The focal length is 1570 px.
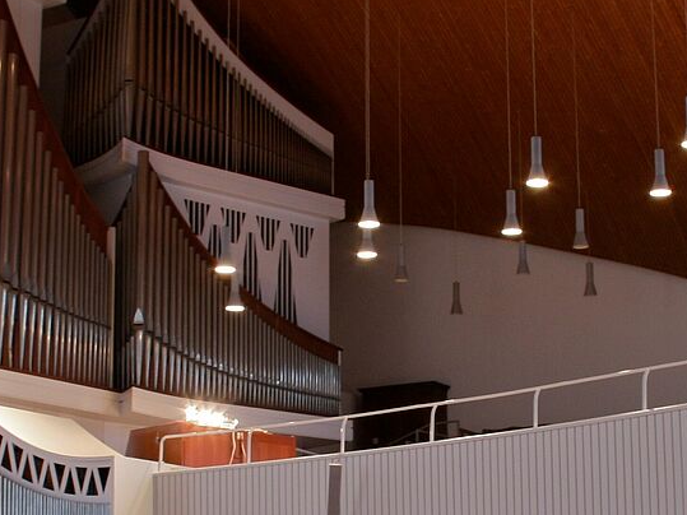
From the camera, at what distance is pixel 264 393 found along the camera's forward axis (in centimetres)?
1846

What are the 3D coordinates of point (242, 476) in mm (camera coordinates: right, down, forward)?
(-889, 1946, 14192)

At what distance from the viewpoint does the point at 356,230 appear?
2311cm

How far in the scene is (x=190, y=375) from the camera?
17611mm

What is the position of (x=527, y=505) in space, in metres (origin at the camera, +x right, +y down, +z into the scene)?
(1.43, 1.94, 12.24)

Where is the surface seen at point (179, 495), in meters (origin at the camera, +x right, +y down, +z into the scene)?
(-1.48, 2.15, 14.45)

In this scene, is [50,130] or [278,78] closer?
[50,130]

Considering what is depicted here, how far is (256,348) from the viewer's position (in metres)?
18.5

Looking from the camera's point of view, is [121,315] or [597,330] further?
[597,330]

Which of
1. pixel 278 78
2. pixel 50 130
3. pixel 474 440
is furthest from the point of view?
pixel 278 78

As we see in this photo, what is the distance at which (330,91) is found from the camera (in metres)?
20.6

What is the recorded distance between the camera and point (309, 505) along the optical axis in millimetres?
13676

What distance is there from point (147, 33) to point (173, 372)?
412 cm

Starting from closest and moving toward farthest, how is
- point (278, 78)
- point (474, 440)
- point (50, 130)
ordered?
1. point (474, 440)
2. point (50, 130)
3. point (278, 78)

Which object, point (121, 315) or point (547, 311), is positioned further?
point (547, 311)

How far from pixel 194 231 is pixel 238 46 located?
2.92 metres

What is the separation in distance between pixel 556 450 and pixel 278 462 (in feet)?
9.45

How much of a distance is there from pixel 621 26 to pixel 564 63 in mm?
1195

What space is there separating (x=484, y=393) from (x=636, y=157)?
4712 mm

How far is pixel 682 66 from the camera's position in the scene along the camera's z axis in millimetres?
17439

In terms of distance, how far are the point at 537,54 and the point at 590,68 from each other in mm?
659

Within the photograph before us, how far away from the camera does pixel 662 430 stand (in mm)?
11422

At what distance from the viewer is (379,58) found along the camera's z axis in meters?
19.7
